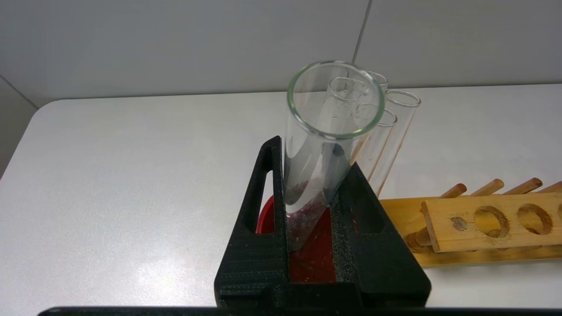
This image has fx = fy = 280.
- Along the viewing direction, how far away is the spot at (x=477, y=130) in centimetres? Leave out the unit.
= 33.6
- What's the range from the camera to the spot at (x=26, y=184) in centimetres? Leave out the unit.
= 30.2
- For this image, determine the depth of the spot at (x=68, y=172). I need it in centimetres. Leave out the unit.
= 30.9
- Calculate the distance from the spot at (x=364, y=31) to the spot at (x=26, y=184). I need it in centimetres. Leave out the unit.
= 39.6
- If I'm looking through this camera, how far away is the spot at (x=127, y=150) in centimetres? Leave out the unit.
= 32.4
